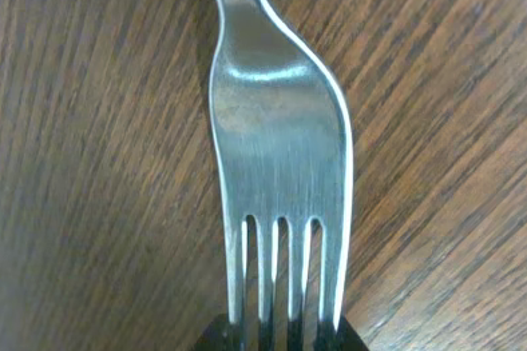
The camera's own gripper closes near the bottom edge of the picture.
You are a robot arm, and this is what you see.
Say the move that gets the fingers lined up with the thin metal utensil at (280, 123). right by 0.0 centimetres, up by 4.7 centimetres
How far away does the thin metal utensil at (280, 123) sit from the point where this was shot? ~7.9 centimetres
